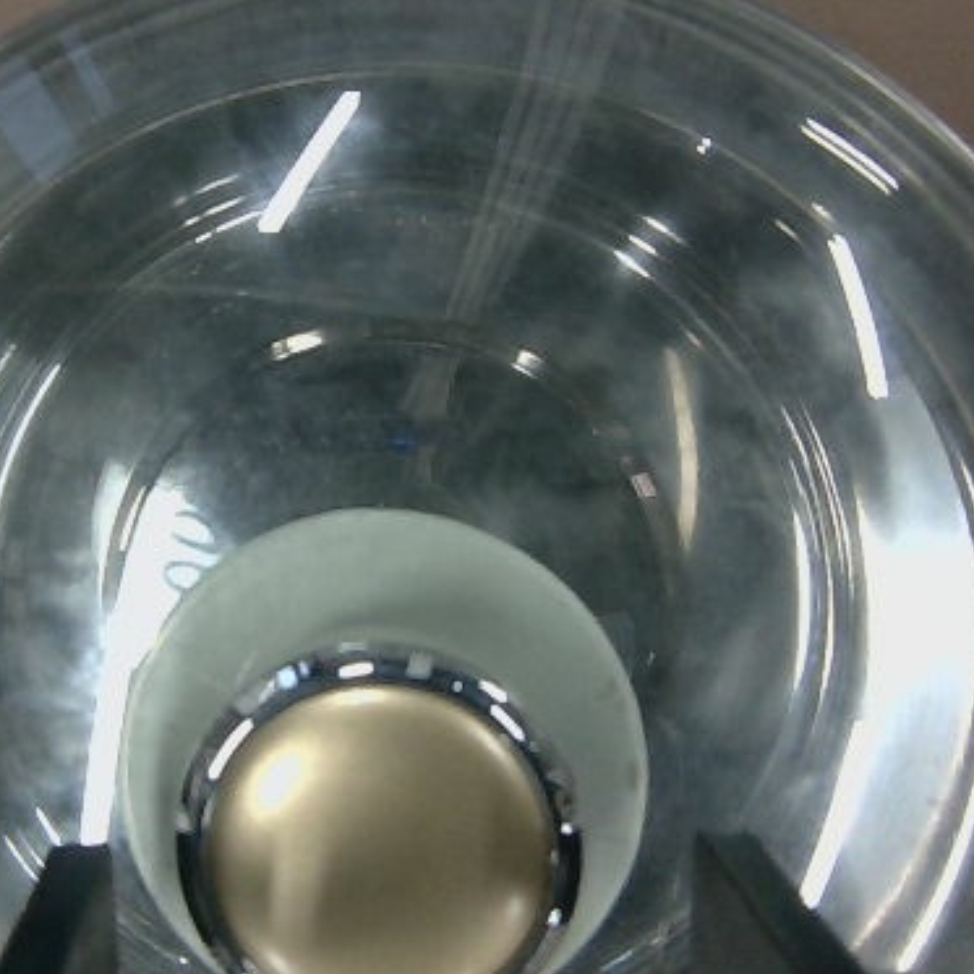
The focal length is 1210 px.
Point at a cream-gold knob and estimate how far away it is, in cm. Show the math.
Pixel: (379, 826)
Opposite edges: (202, 852), (557, 852)
Span in the image = 557 - 202 = 355 px
Actual span ~ 3.9 cm
Depth = focal length * actual span / span in the image = 1210 * 3.9 / 355 = 13.3 cm
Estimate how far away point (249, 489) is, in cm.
27.2
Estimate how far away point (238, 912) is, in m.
0.134
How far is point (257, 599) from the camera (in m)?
0.154
